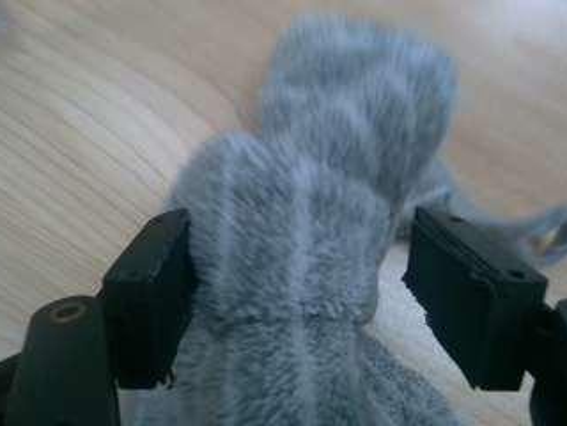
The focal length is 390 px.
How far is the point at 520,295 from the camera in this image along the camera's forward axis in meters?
0.067

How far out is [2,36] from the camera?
0.164 m

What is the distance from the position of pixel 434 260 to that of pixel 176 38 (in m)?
0.144

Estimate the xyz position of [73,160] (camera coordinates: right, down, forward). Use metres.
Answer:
(-0.083, -0.021, 0.147)

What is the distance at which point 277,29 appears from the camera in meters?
0.172

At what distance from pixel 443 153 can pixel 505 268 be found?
9.7cm

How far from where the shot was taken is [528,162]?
158mm

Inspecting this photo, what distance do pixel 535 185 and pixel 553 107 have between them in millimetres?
39

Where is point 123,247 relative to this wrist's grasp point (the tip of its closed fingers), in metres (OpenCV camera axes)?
(-0.063, 0.006, 0.025)

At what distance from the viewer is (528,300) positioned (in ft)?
0.220

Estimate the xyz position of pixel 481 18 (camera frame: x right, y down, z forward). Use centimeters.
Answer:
(9.1, -8.9, 17.9)

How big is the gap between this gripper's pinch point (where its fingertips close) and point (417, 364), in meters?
0.064

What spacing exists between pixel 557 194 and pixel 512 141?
0.087 ft

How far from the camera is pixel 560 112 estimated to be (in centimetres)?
16.6

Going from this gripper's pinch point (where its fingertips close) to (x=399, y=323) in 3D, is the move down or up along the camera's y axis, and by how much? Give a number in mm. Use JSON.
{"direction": "down", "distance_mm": 32}

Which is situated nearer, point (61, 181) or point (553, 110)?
point (61, 181)

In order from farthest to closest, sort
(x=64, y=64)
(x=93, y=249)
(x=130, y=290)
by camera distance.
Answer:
1. (x=64, y=64)
2. (x=93, y=249)
3. (x=130, y=290)

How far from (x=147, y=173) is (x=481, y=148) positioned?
0.133m

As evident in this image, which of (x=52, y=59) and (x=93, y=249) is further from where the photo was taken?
(x=52, y=59)

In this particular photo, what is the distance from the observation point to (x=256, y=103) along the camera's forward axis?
16.0 centimetres

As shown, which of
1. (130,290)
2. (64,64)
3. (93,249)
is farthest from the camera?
(64,64)

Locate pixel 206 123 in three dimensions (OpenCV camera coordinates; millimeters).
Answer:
(-31, -36, 155)

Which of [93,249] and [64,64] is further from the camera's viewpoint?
[64,64]

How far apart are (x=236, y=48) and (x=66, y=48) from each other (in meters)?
0.074

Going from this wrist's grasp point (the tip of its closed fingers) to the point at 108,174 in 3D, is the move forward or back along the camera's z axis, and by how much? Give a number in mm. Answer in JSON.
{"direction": "forward", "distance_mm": 34}

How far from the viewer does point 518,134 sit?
161 mm

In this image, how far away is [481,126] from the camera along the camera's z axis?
16.2 centimetres
